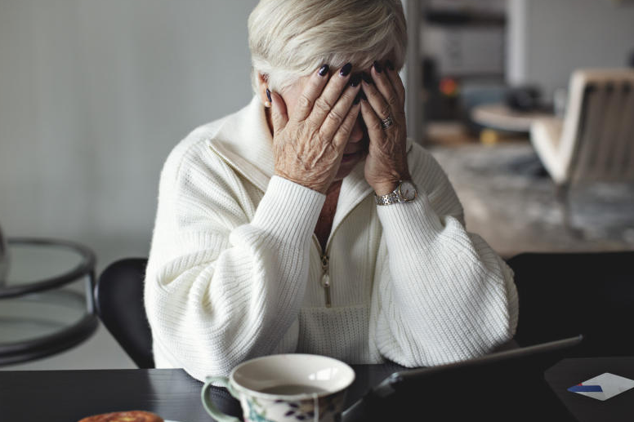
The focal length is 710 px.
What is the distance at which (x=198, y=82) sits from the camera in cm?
201

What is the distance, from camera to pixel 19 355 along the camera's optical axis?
1550mm

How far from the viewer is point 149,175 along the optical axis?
2114mm

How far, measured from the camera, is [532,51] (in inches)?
323

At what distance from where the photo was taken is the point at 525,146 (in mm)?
7315

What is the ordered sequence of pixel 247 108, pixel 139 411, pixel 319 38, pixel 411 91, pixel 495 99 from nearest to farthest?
1. pixel 139 411
2. pixel 319 38
3. pixel 247 108
4. pixel 411 91
5. pixel 495 99

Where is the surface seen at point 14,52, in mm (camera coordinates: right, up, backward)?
(-866, 453, -2029)

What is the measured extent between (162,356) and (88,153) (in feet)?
3.84

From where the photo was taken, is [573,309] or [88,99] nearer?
[573,309]

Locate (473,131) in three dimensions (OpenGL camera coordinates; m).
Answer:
(1.80, 0.91, -8.11)

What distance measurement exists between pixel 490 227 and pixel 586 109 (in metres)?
0.84

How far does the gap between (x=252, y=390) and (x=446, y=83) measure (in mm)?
8536

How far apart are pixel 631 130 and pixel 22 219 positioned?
3.26 meters

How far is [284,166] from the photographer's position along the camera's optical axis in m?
1.02

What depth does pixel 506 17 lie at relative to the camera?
960 centimetres

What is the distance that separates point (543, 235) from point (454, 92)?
17.1 feet

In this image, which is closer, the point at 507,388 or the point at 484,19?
the point at 507,388

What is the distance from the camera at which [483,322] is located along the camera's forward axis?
3.29 ft

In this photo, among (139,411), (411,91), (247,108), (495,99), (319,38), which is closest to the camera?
(139,411)

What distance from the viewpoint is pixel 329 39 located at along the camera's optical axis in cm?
98

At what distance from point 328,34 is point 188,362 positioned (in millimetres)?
480

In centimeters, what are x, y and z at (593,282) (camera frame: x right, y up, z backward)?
(44, -12, -113)

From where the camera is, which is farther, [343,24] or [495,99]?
[495,99]
